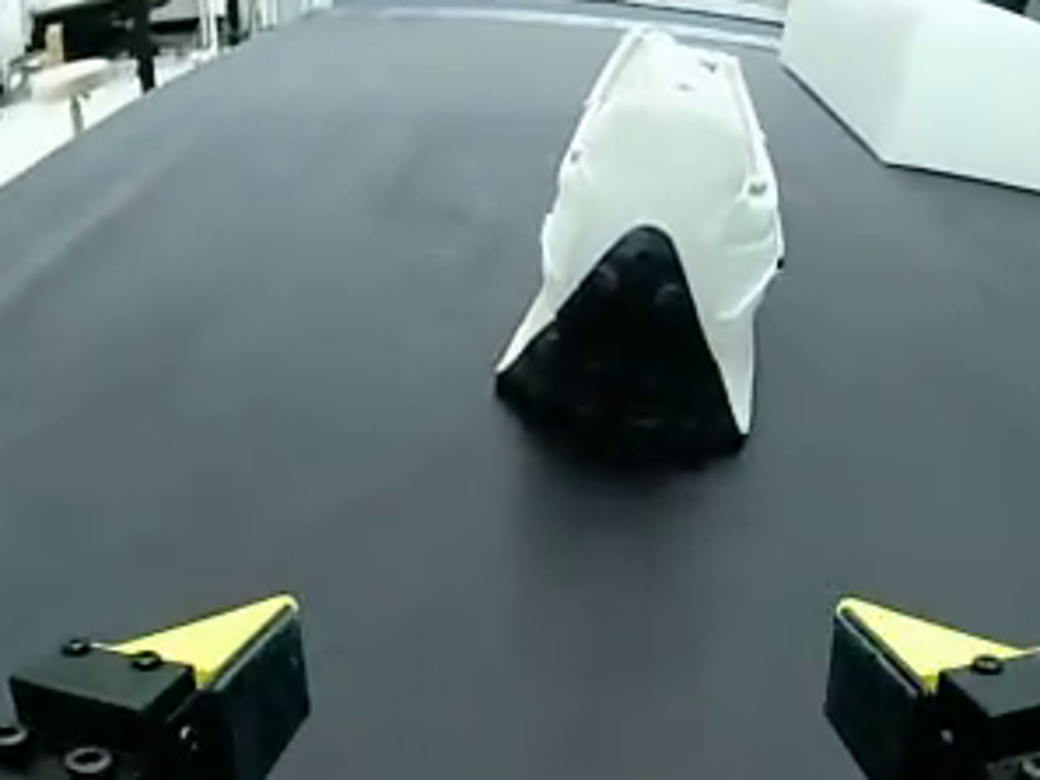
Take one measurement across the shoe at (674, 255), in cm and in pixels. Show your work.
Real size ≈ 7.8 cm
Edges: (543, 214), (770, 285)
Apparent size = √((770 - 543)² + (285 - 214)²) = 238 px
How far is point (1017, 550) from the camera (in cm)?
21.8
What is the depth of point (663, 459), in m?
0.248
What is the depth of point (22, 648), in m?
0.153
